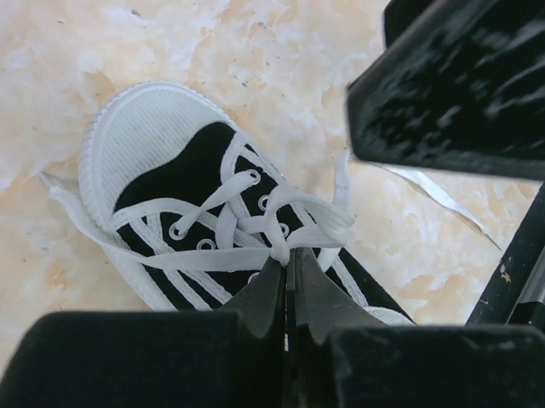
how far away is the surface at <227, 285> from the surface at <273, 289>
[cm]
~6.5 centimeters
Of the surface at <227, 285> and the surface at <190, 21>, which is a longer way from the camera?
the surface at <190, 21>
Please estimate how far the surface at <83, 388> lies from the surface at <190, 21>. [cm]
~26.4 centimeters
distance the surface at <54, 147> and the surface at <297, 288>
[cm]
~18.0 centimeters
the camera and the surface at <278, 84> more than 60 centimeters apart? Return a boolean.
false
